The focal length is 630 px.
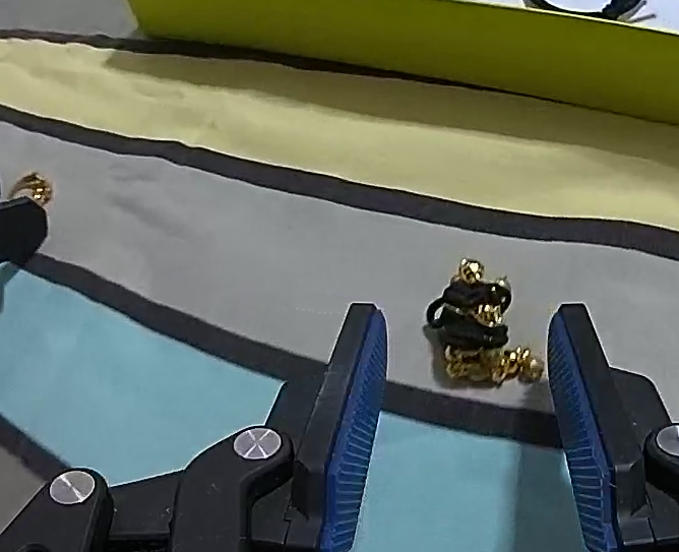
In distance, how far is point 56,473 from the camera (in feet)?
0.483

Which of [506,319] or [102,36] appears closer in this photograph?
[506,319]

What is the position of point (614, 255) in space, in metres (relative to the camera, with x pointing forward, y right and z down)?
(0.140, 0.065, -0.004)

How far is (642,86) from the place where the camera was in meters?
0.148

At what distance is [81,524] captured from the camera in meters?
0.072

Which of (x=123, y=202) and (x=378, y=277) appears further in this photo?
(x=123, y=202)

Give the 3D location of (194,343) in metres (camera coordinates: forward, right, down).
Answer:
(0.159, -0.038, 0.018)

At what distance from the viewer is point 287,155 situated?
0.608 ft

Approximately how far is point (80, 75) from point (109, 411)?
159 mm

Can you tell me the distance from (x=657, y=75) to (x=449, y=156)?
62 millimetres

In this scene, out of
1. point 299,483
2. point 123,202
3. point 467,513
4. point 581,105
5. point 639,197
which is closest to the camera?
point 299,483

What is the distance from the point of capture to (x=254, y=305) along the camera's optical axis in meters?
0.161

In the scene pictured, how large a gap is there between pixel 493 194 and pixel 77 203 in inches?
5.38

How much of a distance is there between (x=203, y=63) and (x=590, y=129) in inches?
5.65

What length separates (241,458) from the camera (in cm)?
8.3

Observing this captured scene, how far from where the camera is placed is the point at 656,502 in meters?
0.071

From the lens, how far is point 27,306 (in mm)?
182

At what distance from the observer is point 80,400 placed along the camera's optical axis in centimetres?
15.8

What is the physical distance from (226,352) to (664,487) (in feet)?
0.359

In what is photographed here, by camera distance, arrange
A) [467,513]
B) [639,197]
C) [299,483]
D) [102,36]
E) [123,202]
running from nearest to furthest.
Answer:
[299,483] < [467,513] < [639,197] < [123,202] < [102,36]

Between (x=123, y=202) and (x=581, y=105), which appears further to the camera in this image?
(x=123, y=202)

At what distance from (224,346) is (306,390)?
0.061 m

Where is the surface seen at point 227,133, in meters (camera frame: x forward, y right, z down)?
(0.198, -0.037, -0.045)
